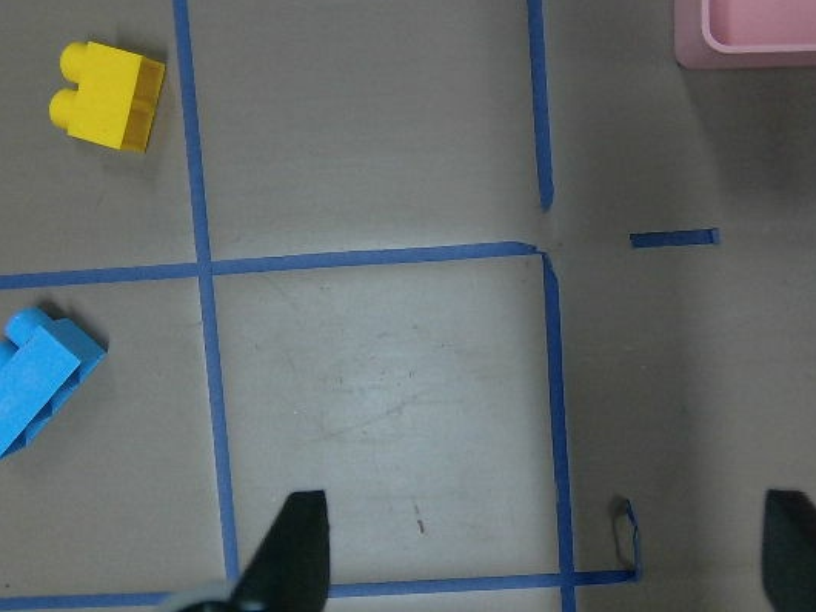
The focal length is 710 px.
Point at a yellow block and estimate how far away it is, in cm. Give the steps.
Location: (110, 111)
Edge pixels: (94, 142), (116, 47)
Size in the image = sqrt((116 - 94)^2 + (142 - 47)^2) = 98 px
Physical size ≈ 6.2 cm
Depth = focal length * physical size / size in the image = 710 * 6.2 / 98 = 44.9 cm
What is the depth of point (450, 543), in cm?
50.8
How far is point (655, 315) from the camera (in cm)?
49.3
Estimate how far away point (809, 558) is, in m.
0.124
